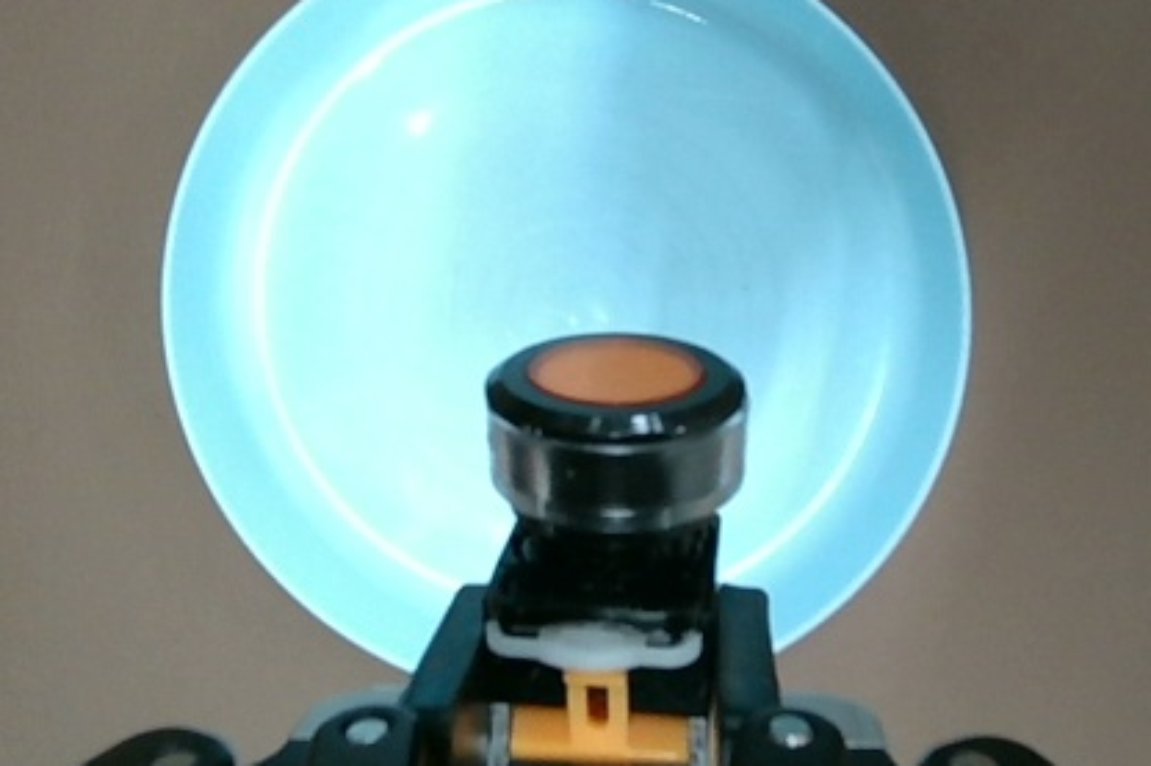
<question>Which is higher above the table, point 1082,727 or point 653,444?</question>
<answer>Point 653,444.</answer>
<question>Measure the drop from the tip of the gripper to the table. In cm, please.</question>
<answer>10.7 centimetres.</answer>
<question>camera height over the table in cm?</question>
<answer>26.0 centimetres.</answer>
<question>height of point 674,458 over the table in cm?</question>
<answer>13.7 centimetres.</answer>
